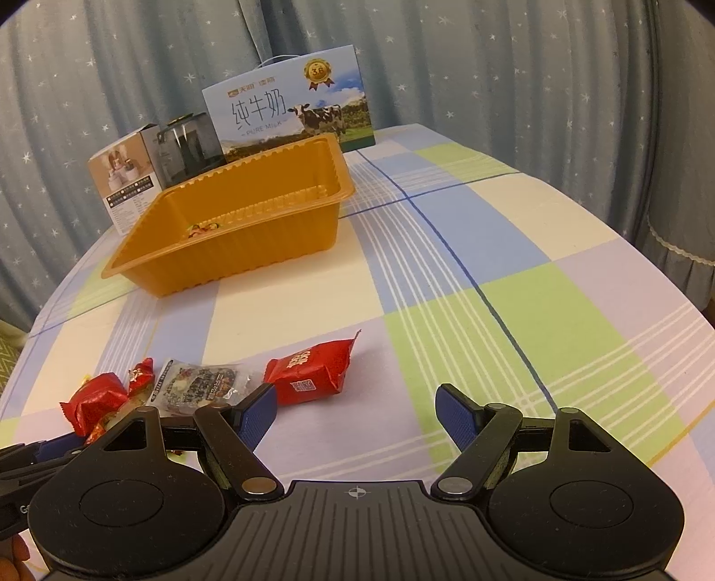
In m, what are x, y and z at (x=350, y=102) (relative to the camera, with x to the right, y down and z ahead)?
(-0.012, -0.367, 0.510)

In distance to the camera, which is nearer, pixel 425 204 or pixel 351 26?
pixel 425 204

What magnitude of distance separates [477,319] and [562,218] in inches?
6.86

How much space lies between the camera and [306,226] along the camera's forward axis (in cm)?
28.8

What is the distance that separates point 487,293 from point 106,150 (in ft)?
2.20

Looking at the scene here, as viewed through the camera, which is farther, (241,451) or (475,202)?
(475,202)

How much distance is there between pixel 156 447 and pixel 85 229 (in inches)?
41.15

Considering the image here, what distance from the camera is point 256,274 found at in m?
0.32

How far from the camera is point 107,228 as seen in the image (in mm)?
747

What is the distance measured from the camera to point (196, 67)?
0.59m

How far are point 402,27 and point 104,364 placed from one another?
33.36 inches

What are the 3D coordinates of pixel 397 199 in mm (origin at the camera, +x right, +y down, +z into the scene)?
(46, -127, 372)

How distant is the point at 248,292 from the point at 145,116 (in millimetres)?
677

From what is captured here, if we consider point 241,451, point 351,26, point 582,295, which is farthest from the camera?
point 351,26

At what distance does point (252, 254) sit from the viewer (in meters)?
0.30

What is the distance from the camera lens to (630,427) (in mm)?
129

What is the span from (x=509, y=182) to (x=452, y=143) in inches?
7.59

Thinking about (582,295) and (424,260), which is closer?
(582,295)

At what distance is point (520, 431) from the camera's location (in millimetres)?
80

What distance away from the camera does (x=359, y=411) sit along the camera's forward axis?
185mm

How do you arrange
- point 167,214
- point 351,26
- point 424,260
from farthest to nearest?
point 351,26 > point 167,214 > point 424,260

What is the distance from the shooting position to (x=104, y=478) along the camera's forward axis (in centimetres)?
4.7

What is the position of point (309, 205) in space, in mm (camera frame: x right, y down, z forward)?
(-39, -85, 263)
